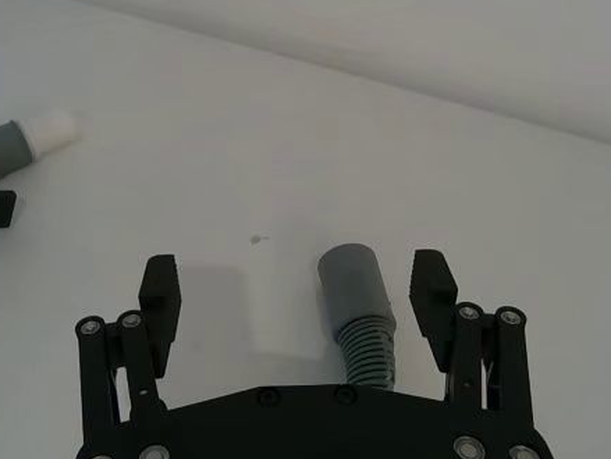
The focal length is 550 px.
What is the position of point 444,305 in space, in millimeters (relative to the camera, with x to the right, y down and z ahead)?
(41, 22, 164)

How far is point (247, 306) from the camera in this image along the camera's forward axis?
27.4cm

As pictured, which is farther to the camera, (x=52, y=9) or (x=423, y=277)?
(x=52, y=9)

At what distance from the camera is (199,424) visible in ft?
0.367

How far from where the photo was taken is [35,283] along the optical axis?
0.268 meters

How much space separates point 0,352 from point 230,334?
10.6cm

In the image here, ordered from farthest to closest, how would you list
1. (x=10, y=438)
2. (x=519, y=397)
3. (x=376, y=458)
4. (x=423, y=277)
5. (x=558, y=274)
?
(x=558, y=274) → (x=10, y=438) → (x=423, y=277) → (x=519, y=397) → (x=376, y=458)

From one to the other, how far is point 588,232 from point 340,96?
176 mm

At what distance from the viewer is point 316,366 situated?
259 mm

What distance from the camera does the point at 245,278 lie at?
28.4 centimetres

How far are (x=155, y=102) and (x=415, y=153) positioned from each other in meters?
0.173

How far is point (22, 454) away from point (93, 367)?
117mm

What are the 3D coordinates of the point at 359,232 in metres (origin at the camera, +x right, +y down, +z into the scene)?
(0.030, 0.002, 0.309)

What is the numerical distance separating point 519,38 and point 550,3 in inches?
1.10

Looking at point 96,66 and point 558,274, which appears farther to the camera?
point 96,66

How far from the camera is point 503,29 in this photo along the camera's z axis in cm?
35.9

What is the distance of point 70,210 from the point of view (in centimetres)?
29.6

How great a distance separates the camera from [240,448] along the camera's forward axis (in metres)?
0.107

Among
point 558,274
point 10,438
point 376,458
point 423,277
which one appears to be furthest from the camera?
point 558,274

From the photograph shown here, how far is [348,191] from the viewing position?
12.87 inches

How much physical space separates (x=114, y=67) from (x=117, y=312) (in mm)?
193

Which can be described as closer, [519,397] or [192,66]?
[519,397]

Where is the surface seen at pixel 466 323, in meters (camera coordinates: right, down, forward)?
(0.044, 0.026, 0.153)
